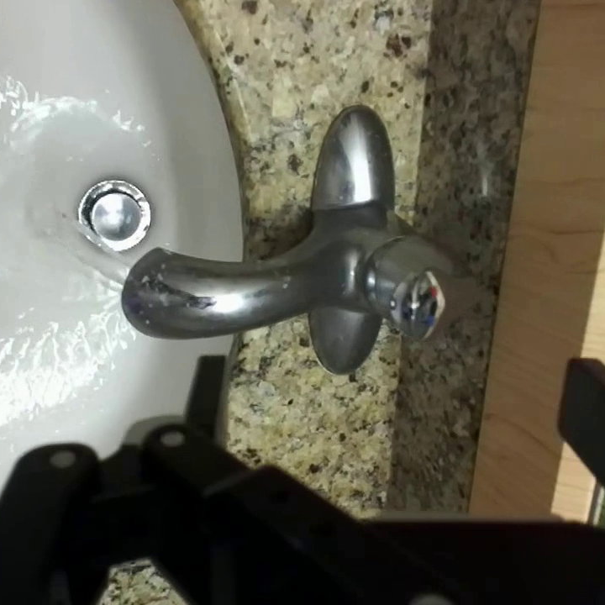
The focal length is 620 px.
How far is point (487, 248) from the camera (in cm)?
32.6
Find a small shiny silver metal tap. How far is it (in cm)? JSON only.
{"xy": [364, 276], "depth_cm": 30.5}
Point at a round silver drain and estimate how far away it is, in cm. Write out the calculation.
Pixel: (113, 207)
Edges: (89, 187), (143, 237)
Apparent span = √((143 - 89)² + (237 - 187)²) = 74 px
True span ≈ 5.3 cm
Distance from the camera = focal length · true span / apparent span = 620 · 5.3 / 74 = 44.4 cm
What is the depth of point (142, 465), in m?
0.111
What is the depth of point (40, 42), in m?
0.392
